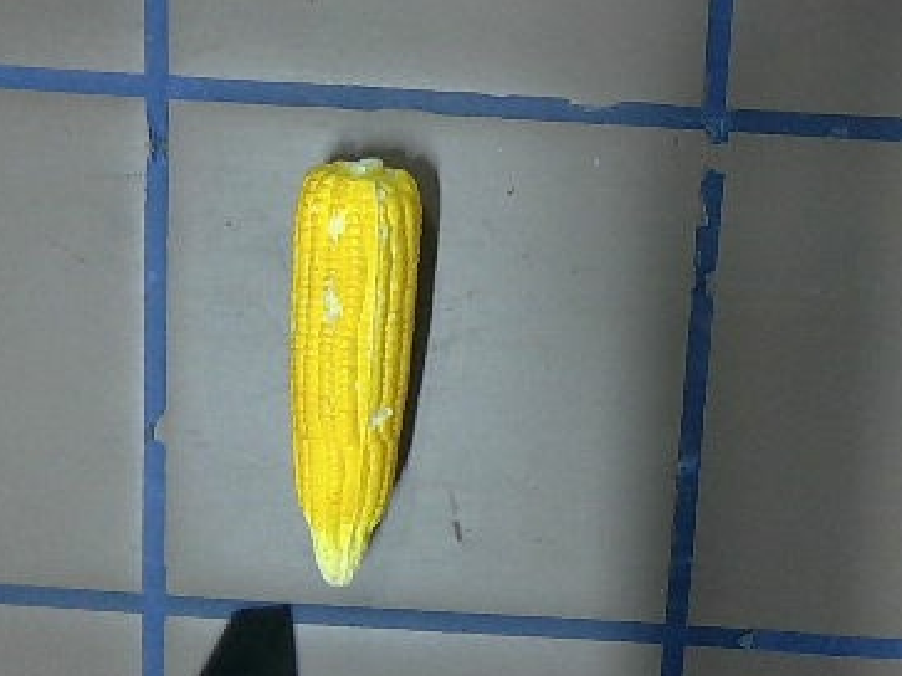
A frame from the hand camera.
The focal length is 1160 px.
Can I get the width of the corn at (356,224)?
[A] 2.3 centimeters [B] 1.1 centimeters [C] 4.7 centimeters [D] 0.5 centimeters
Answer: [C] 4.7 centimeters
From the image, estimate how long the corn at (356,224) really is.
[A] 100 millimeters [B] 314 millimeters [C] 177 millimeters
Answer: [C] 177 millimeters
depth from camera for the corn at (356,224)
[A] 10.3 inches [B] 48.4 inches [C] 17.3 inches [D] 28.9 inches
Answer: [C] 17.3 inches
